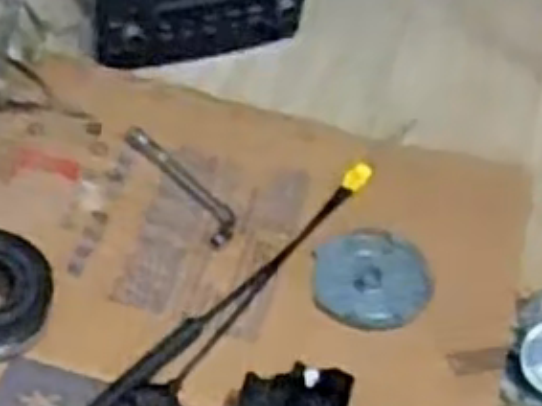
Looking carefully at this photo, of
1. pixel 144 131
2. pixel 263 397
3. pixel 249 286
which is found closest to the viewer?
pixel 263 397

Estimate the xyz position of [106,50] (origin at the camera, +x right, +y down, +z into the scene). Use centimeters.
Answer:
(-15.5, -14.3, 117.8)

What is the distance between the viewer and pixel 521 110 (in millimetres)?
1229

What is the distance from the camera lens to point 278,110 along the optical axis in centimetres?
119.1

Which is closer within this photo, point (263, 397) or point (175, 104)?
point (263, 397)

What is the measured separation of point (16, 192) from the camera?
3.506 ft

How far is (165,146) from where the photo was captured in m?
1.14

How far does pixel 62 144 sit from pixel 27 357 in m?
0.23

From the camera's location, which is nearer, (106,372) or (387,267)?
(106,372)

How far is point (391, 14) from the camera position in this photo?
1270 millimetres

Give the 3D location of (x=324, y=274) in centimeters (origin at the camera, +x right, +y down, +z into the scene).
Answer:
(4.5, 6.0, 104.7)

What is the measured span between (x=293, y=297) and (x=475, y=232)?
17.5cm

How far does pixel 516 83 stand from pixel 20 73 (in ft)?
1.59

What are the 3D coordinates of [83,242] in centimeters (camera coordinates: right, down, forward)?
(-15.7, 3.3, 103.7)

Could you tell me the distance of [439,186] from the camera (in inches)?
44.35

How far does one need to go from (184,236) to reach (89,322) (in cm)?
12.1

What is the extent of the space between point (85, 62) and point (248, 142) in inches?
7.18

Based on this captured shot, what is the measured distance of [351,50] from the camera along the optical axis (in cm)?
123.6

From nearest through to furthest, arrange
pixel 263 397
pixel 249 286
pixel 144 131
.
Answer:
1. pixel 263 397
2. pixel 249 286
3. pixel 144 131

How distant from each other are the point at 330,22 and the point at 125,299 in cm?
39.7

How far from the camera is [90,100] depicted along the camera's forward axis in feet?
3.81

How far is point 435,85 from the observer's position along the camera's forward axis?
1229 millimetres

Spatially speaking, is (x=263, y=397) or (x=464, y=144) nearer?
(x=263, y=397)
